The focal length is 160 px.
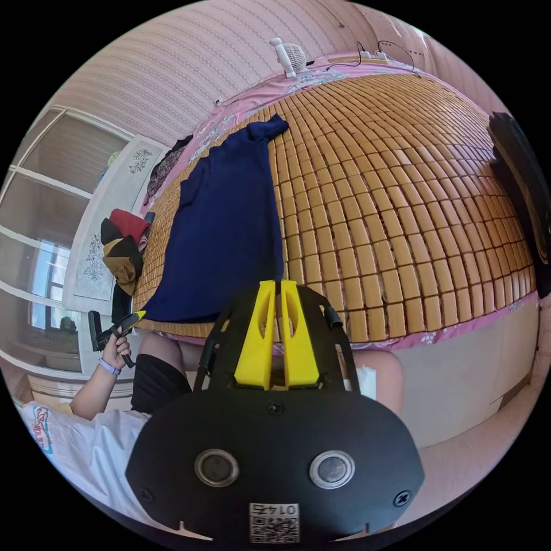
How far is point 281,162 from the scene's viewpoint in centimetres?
27.6

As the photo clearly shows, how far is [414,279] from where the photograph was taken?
0.142 meters

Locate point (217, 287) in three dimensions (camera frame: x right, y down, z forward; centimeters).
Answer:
(-11.0, 1.2, 28.7)

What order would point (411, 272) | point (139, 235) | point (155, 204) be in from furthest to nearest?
point (155, 204)
point (139, 235)
point (411, 272)

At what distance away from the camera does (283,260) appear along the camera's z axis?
22.7 centimetres

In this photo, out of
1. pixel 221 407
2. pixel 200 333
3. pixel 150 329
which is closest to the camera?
pixel 221 407

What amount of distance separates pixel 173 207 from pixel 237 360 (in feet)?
2.347

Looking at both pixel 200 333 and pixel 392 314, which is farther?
pixel 200 333

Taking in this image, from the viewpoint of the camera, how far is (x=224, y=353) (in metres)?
0.067

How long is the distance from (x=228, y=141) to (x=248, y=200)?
0.312 m

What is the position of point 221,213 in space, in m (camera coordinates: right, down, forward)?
(-0.121, -0.146, 0.322)

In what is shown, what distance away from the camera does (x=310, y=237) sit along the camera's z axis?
0.217 m

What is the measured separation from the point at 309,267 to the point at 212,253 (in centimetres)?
20.5

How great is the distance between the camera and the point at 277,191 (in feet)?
0.861

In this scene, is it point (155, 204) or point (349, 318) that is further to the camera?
point (155, 204)

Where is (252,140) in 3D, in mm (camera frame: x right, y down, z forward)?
(-63, -373, 332)

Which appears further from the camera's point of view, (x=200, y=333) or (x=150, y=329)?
(x=150, y=329)

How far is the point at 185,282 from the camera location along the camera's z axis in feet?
1.133

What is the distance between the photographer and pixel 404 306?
14.5 cm

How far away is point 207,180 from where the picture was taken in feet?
1.299

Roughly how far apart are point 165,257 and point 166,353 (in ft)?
1.039

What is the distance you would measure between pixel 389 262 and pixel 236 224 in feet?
0.853

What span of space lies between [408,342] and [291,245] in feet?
0.678
